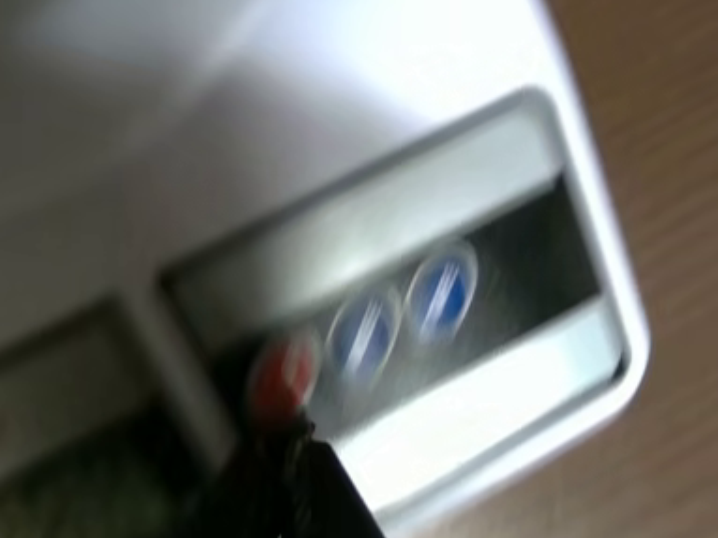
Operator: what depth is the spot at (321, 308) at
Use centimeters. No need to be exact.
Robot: 9 cm
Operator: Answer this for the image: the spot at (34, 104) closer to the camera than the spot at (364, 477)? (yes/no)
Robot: yes
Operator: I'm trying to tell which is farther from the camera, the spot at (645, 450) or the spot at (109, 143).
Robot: the spot at (645, 450)
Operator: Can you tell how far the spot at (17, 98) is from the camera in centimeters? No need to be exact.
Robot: 8 cm
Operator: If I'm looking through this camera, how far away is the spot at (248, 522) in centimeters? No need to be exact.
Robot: 7 cm
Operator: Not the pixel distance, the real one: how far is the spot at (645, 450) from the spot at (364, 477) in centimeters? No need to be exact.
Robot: 7 cm
